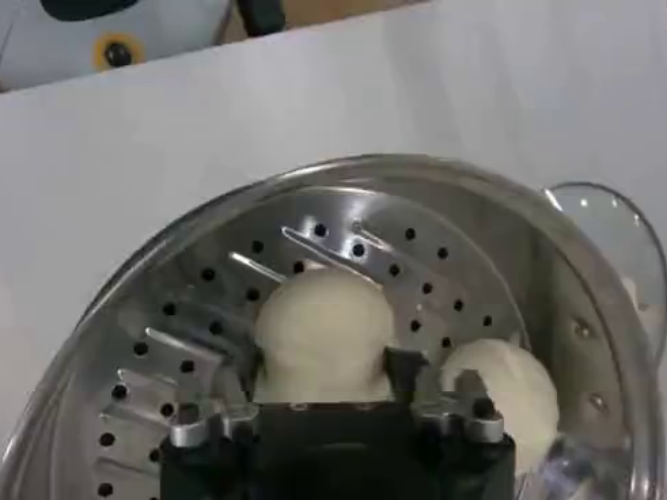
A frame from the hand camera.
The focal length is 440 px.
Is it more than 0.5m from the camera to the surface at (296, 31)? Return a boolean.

False

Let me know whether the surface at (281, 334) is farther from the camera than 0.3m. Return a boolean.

False

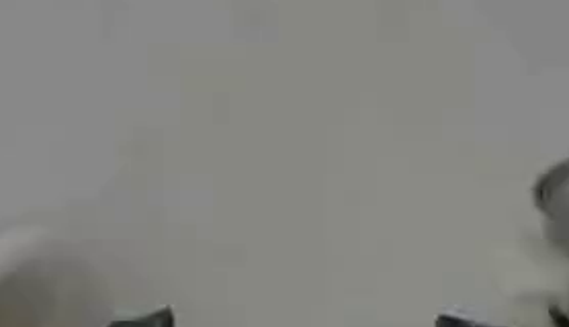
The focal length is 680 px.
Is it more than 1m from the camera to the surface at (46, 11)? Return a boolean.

False

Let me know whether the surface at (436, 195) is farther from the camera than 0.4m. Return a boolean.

True

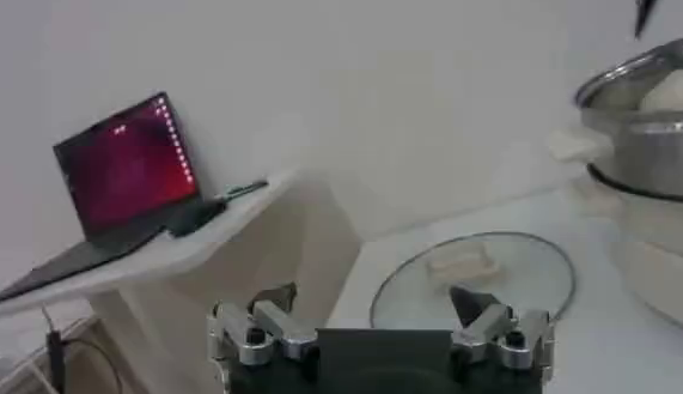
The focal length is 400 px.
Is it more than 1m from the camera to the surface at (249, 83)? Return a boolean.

False

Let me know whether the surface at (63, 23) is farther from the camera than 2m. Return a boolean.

False

